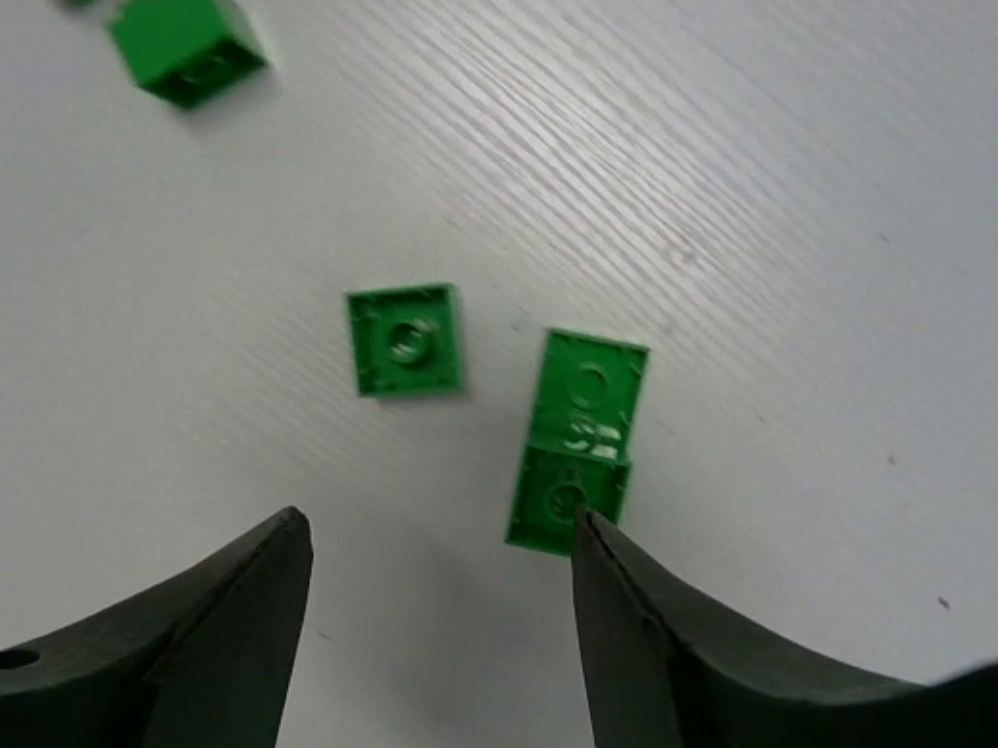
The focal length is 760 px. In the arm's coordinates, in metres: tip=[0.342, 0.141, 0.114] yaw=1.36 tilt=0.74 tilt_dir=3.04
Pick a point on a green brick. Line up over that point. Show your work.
Green brick: at (404, 329)
Spot straight below the gripper: (482, 444)
Error right in the picture ≈ -0.022 m
Error up in the picture ≈ 0.038 m
Picture right, in the arm's axes = (cos(yaw), sin(yaw)) = (cos(1.36), sin(1.36)) = (0.209, 0.978)
Picture up, in the arm's axes = (-sin(yaw), cos(yaw)) = (-0.978, 0.209)
Move = error right × picture right + error up × picture up = -0.022 × (0.209, 0.978) + 0.038 × (-0.978, 0.209) = (-0.042, -0.014) m
New position = tip + move = (0.342, 0.141) + (-0.042, -0.014) = (0.300, 0.127) m
Length of the move = √((-0.042)² + (-0.014)²) = 0.044 m
Lined up already (within 0.02 m)? 0.044 ≥ 0.02, so no
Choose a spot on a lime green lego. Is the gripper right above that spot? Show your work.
Lime green lego: at (187, 41)
Spot straight below the gripper: (482, 444)
Error right in the picture ≈ -0.080 m
Error up in the picture ≈ 0.117 m
Picture right, in the arm's axes = (cos(yaw), sin(yaw)) = (cos(1.36), sin(1.36)) = (0.209, 0.978)
Picture up, in the arm's axes = (-sin(yaw), cos(yaw)) = (-0.978, 0.209)
Move = error right × picture right + error up × picture up = -0.080 × (0.209, 0.978) + 0.117 × (-0.978, 0.209) = (-0.131, -0.054) m
New position = tip + move = (0.342, 0.141) + (-0.131, -0.054) = (0.211, 0.087) m
Length of the move = √((-0.131)² + (-0.054)²) = 0.142 m
Lined up (within 0.02 m)? 0.142 ≥ 0.02, so no
